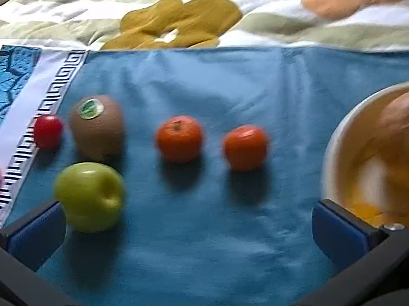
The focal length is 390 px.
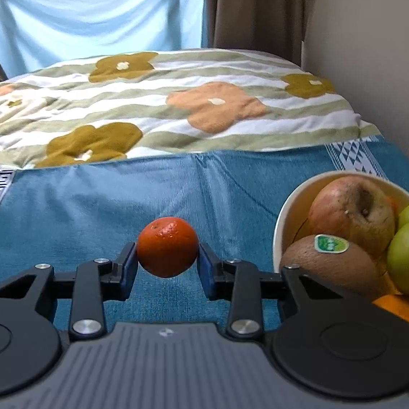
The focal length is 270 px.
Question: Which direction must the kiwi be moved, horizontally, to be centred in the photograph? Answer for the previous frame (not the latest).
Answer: right

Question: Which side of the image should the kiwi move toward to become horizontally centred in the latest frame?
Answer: left

